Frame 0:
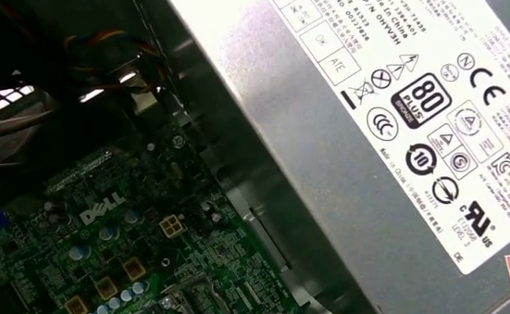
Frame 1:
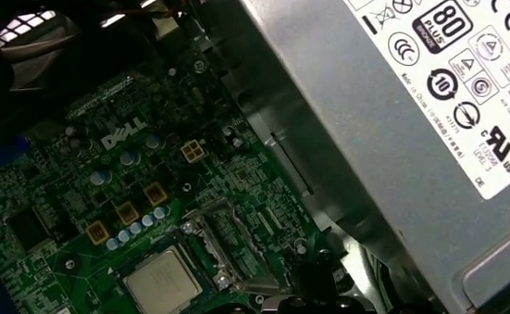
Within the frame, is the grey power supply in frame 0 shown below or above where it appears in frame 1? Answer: below
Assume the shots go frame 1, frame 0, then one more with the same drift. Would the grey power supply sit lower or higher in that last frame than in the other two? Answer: lower
